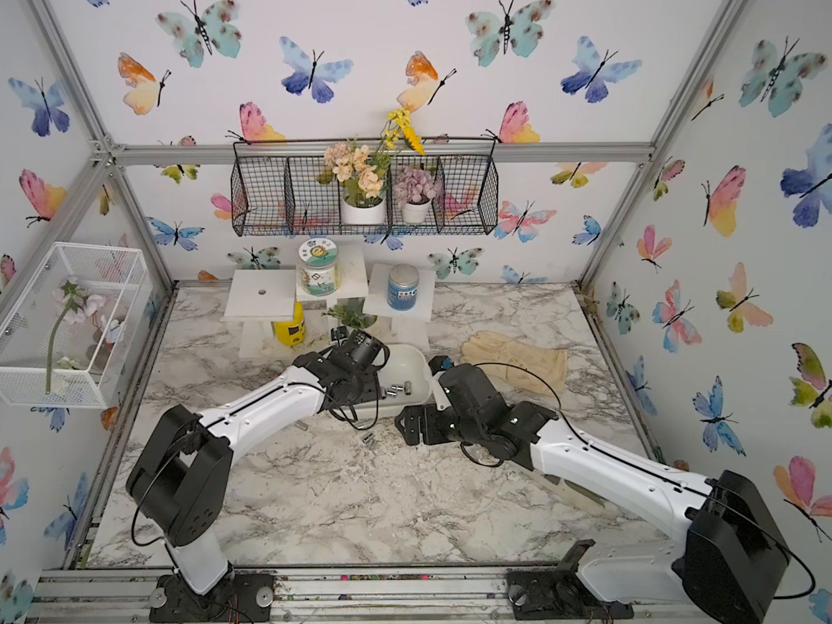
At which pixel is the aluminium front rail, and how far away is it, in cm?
(302, 600), 76.2 cm
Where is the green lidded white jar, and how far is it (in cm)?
(318, 257), 84.1 cm
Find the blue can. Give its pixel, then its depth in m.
(402, 282), 0.906 m
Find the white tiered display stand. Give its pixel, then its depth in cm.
(256, 300), 99.2 cm
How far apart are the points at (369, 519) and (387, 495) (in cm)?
5.8
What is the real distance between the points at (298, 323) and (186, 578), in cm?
56.0
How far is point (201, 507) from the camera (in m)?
0.465
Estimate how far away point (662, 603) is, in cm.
53.2
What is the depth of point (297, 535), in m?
0.821
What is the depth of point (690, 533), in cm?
41.6
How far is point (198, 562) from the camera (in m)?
0.577
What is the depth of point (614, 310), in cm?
114.4
